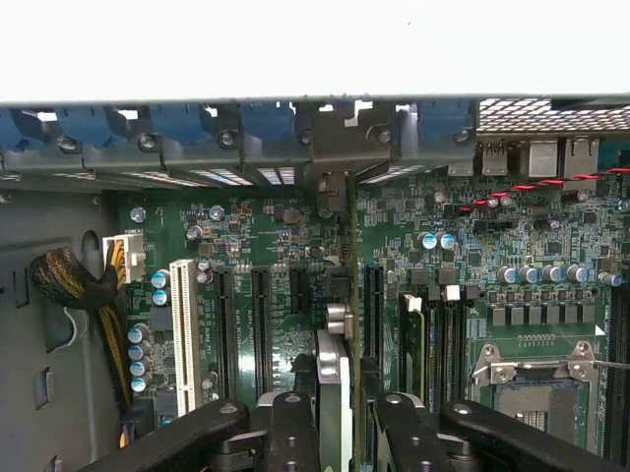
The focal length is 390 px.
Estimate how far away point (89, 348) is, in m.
0.187
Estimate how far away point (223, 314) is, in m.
0.211
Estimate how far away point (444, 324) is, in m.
0.217
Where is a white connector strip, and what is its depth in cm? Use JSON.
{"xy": [182, 269], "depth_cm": 19.8}
